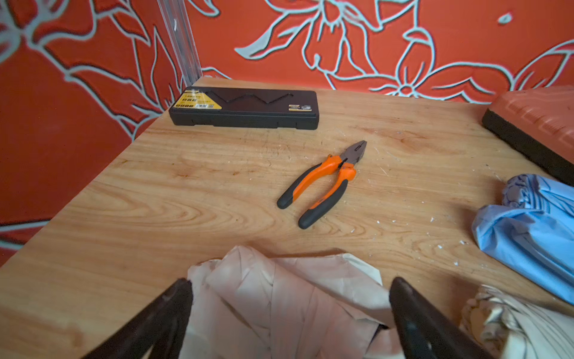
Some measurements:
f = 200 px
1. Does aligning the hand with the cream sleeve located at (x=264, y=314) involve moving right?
Nope
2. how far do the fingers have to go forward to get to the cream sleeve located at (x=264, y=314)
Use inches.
Something like 0.6 in.
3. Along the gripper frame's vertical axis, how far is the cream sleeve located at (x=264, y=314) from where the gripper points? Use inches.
It's 1.7 in down.
